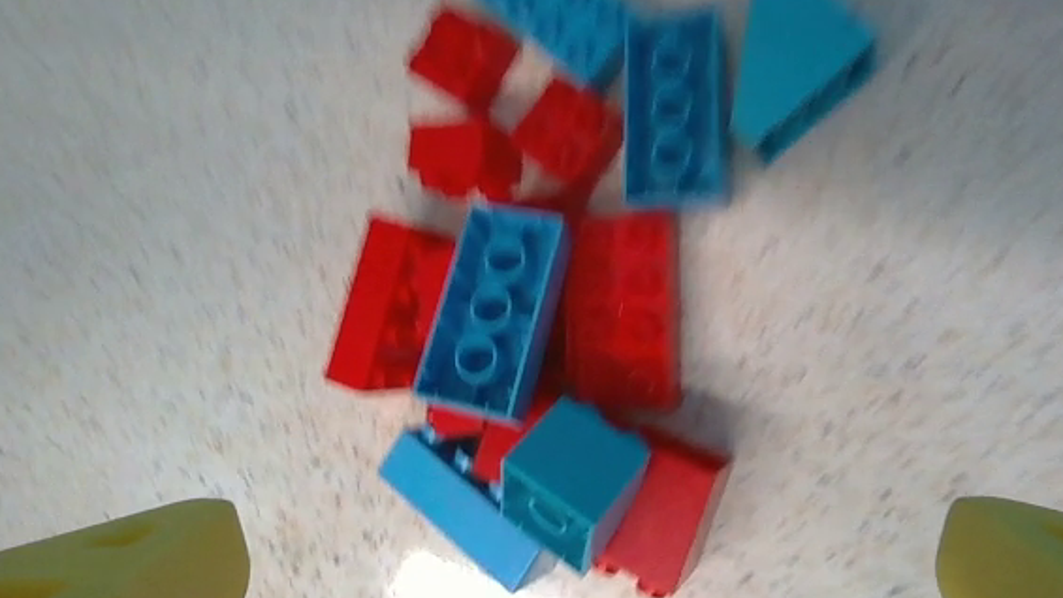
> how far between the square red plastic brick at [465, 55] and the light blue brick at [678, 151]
9.2 centimetres
